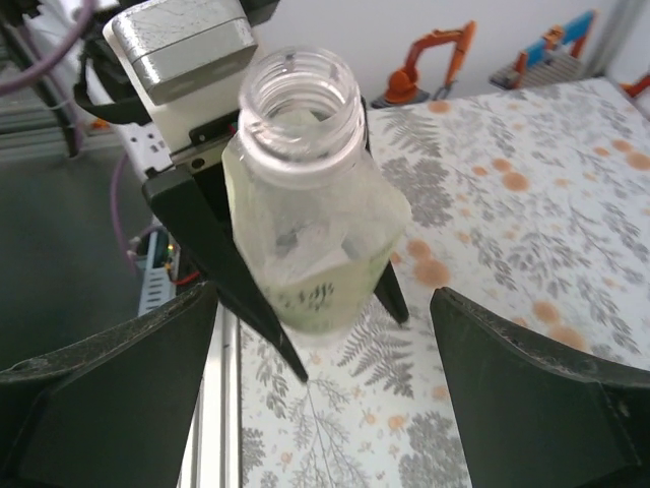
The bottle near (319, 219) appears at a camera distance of eleven centimetres.
